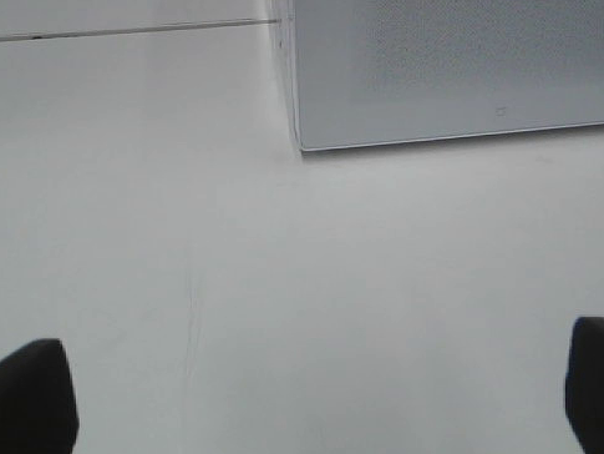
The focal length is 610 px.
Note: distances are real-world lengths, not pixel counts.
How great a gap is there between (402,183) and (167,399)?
0.26 metres

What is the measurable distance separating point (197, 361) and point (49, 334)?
10.9 centimetres

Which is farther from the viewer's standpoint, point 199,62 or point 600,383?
point 199,62

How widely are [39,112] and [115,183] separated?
0.14m

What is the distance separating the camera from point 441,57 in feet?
1.55

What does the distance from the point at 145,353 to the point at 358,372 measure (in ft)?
0.48

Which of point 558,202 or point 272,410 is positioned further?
point 558,202

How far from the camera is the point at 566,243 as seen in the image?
1.550 feet

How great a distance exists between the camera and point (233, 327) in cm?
43.8

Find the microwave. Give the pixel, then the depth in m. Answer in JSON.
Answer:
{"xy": [488, 36], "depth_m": 0.462}

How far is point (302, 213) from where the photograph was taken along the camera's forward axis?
507 mm

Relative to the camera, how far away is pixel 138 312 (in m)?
0.45

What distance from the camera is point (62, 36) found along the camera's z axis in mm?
697

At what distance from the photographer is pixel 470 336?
1.388 ft

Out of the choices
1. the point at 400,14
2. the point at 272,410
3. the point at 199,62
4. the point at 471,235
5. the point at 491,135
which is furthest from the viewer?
the point at 199,62

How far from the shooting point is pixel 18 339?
0.44 meters

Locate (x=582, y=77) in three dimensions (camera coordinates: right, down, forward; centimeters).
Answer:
(23.0, -12.2, 50.0)

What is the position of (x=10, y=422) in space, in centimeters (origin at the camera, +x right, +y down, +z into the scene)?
(-4.6, 3.1, 10.0)
